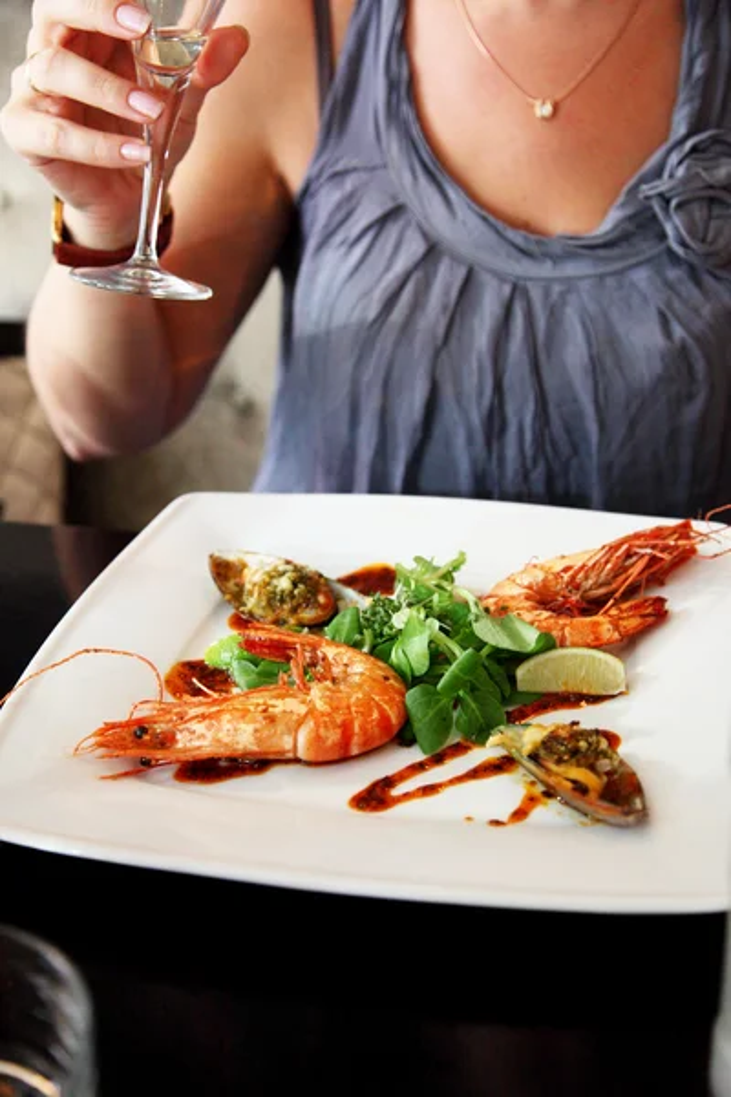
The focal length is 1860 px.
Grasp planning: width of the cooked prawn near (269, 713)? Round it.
5cm.

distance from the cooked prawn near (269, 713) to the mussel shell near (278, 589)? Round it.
11cm.

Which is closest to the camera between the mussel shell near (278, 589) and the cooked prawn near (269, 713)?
The cooked prawn.

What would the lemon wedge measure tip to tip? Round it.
4cm.

